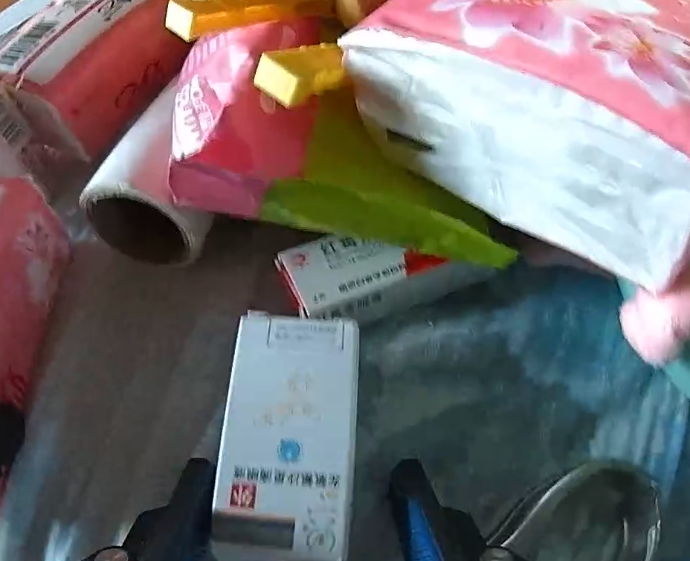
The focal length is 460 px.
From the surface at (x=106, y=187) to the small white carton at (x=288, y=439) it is 3 inches.
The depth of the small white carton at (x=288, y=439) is 4 inches.
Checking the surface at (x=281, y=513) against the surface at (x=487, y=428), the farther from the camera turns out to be the surface at (x=487, y=428).
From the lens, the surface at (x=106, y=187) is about 5 inches away.
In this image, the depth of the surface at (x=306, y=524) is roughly 3 inches.
